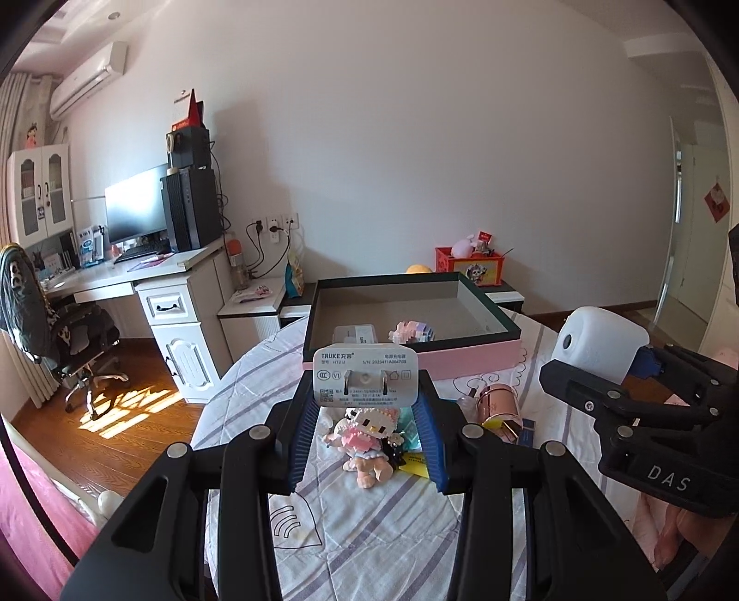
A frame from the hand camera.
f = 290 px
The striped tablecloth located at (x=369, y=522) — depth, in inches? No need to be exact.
About 7 inches.

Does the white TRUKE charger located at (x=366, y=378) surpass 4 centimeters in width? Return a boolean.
False

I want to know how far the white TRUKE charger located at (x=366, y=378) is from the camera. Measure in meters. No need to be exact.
About 0.11 meters.

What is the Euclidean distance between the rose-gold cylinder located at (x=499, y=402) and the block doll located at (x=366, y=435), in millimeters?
About 139 millimeters.

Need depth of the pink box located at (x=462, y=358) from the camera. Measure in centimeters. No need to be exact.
About 34 centimeters.

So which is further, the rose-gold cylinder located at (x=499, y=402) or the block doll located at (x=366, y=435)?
The rose-gold cylinder.

